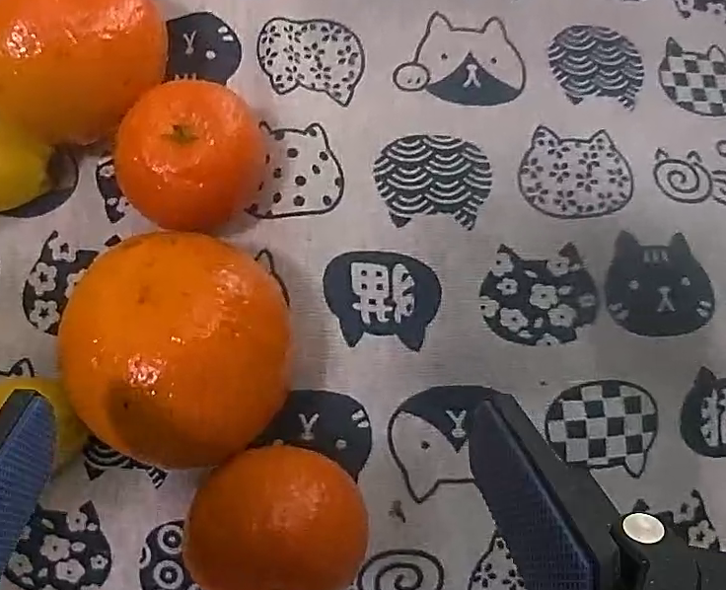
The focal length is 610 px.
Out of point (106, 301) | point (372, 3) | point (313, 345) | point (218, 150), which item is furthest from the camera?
point (372, 3)

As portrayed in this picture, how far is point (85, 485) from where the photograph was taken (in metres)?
0.173

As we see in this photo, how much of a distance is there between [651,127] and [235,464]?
18.9cm

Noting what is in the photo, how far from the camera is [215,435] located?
0.474 feet

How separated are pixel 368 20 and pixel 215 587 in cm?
19.5

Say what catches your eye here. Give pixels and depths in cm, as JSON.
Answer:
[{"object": "big orange", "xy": [175, 350], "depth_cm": 13.8}, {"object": "small mandarin", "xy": [275, 528], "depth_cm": 13.7}]

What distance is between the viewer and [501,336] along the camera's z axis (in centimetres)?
19.4

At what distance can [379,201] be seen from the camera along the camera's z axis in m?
0.205

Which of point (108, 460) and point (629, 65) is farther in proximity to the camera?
point (629, 65)

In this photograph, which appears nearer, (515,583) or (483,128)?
(515,583)

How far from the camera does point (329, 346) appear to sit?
7.45 inches

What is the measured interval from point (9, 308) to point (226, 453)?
0.102 metres

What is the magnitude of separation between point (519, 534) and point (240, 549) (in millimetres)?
71

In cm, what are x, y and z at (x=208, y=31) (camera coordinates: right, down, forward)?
(-5.6, -9.9, 20.8)

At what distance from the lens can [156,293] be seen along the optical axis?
5.57 inches

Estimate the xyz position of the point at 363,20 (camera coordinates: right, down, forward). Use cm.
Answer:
(0.3, -10.2, 21.1)

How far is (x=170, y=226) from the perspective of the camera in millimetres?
177

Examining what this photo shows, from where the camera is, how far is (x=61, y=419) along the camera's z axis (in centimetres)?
15.7
